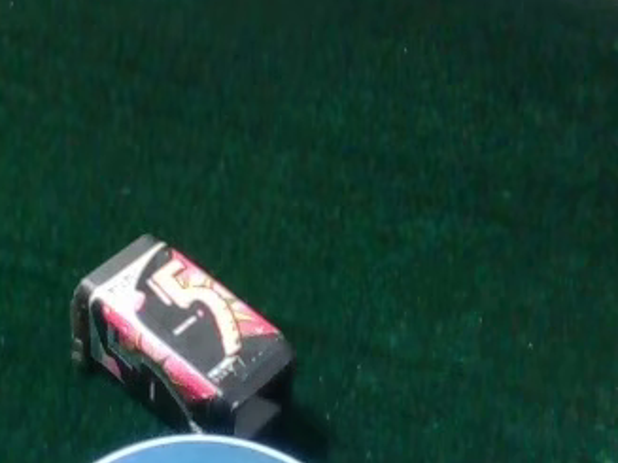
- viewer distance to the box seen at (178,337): 41 cm.
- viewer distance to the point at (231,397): 40 cm.
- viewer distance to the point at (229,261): 49 cm.
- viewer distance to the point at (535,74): 60 cm.
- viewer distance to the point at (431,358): 47 cm.
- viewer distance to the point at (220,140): 54 cm.
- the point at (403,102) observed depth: 58 cm.
